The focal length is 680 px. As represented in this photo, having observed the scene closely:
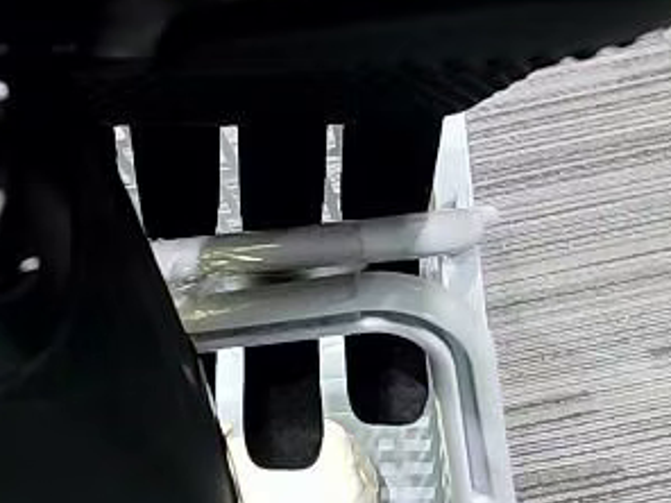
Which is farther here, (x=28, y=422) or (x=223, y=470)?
(x=223, y=470)

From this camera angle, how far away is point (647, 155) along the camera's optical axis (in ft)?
2.613

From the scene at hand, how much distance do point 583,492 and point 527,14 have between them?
624mm

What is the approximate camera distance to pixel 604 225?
2.455 feet

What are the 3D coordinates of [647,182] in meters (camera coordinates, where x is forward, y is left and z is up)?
(0.777, -0.314, 0.066)

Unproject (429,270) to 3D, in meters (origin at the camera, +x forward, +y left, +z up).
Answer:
(0.108, -0.014, -0.003)

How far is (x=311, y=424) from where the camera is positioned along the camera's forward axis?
0.132 m

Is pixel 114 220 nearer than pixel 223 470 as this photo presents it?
Yes

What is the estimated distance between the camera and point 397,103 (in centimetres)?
7.6

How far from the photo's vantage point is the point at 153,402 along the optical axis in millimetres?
62

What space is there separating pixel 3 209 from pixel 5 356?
0.036 ft

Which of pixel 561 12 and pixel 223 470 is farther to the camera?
pixel 223 470

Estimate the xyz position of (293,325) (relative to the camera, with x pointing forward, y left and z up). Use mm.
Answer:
(97, 6, -10)

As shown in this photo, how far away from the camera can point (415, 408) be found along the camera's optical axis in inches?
5.31

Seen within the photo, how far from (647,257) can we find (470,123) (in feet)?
0.762

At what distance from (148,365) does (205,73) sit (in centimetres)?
2.6

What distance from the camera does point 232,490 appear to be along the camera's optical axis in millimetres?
83

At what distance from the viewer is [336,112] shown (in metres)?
0.080

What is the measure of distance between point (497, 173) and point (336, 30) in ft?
2.474

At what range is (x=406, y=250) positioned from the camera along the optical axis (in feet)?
0.333

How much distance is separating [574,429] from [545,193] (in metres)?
0.256
